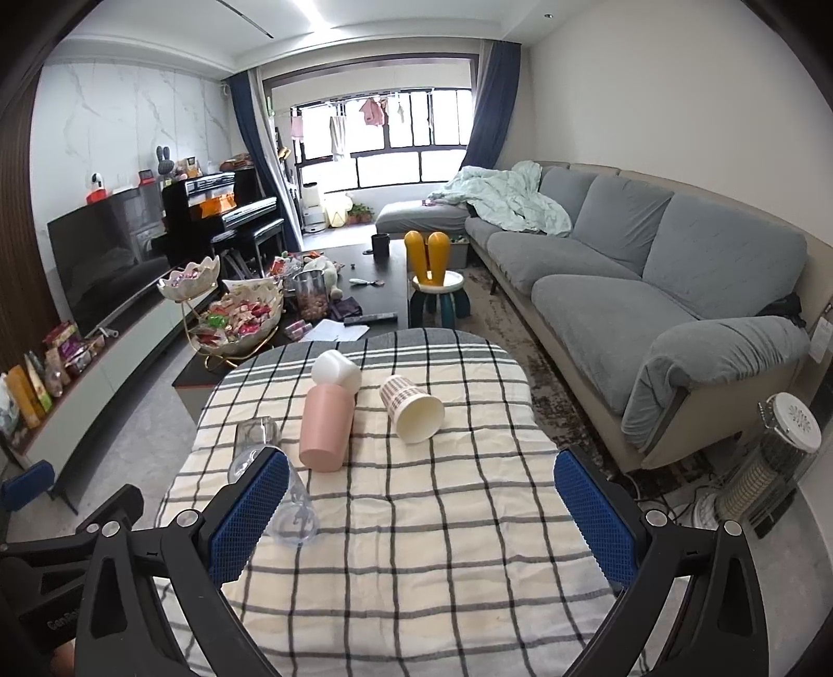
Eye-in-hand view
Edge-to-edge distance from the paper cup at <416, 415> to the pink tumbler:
0.042 m
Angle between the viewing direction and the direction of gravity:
58°
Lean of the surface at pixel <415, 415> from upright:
8°
